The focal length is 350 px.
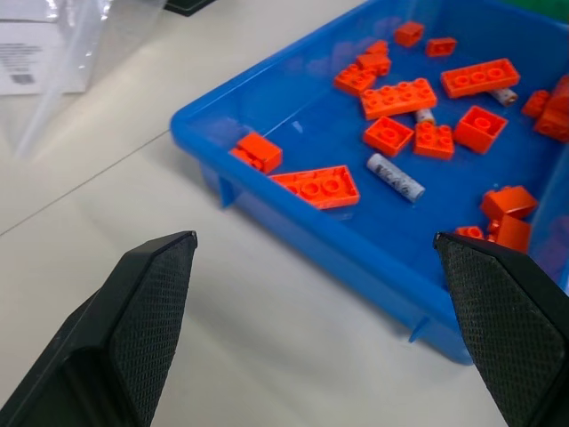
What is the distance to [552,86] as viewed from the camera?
350 mm

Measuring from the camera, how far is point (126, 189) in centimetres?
26.5

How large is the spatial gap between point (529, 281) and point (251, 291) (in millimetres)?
170

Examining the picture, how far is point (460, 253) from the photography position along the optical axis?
8.9 centimetres

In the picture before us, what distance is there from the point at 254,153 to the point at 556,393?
226 mm

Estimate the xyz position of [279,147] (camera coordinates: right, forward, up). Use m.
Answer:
(-0.005, 0.286, 0.056)

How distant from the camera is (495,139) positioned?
30.5cm

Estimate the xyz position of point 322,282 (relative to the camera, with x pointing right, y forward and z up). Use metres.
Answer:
(0.023, 0.223, -0.043)

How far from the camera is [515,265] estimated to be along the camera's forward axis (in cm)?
7.2

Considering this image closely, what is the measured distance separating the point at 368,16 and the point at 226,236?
25.6cm

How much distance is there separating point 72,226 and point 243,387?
0.537 ft

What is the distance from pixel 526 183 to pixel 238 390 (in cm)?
26.3

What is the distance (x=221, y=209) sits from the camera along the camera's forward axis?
25.2 cm

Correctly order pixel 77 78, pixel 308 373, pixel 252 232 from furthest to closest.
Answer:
pixel 77 78
pixel 252 232
pixel 308 373

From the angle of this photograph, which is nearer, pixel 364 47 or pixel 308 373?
pixel 308 373

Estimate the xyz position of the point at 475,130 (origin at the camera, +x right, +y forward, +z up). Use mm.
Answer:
(154, 281, 69)

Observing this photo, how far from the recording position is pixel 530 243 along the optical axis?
22.6 centimetres

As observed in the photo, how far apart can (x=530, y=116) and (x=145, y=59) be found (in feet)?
1.286

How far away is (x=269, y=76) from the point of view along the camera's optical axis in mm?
259

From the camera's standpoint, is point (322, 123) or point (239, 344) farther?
point (322, 123)

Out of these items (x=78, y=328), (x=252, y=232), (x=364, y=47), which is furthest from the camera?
(x=364, y=47)

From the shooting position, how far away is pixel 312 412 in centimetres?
17.8

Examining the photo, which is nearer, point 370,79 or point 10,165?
point 10,165
